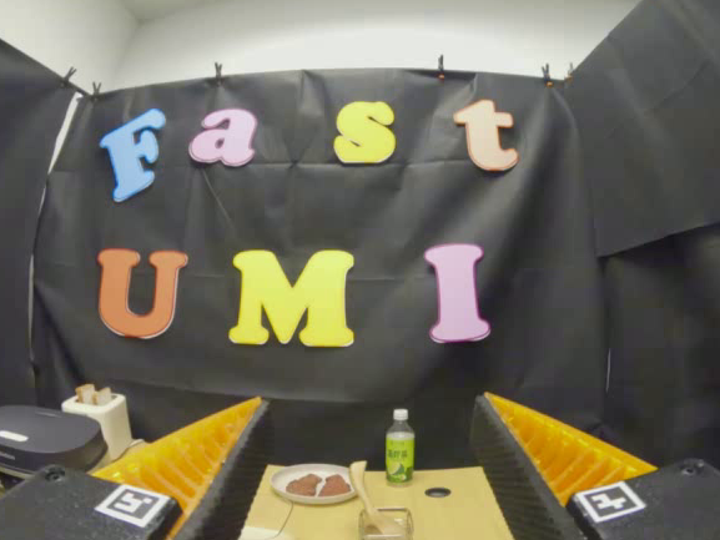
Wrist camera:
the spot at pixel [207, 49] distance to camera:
169.4 centimeters
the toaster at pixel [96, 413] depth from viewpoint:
69.7 centimeters
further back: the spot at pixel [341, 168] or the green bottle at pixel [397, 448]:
the spot at pixel [341, 168]
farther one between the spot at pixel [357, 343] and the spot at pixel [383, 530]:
the spot at pixel [357, 343]
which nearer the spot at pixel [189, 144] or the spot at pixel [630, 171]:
the spot at pixel [630, 171]
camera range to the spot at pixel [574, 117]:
110.8 centimeters
